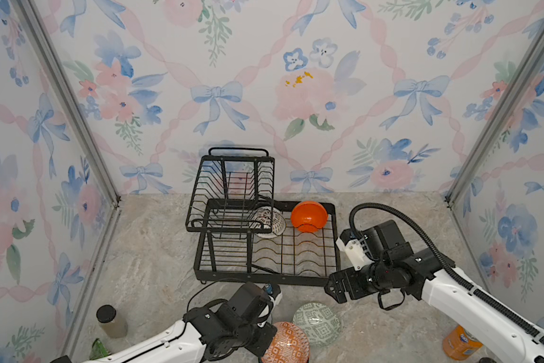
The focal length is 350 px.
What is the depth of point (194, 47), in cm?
89.1
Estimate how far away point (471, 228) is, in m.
1.186
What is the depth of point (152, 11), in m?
0.815
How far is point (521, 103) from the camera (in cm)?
95.4
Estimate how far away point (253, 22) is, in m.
0.849
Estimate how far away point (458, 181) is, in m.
1.196
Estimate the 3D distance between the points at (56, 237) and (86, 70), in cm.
43.8
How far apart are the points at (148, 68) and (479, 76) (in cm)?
87.0
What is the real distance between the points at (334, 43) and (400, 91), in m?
0.237
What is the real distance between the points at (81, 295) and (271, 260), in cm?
56.8
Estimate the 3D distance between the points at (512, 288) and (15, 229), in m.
1.254
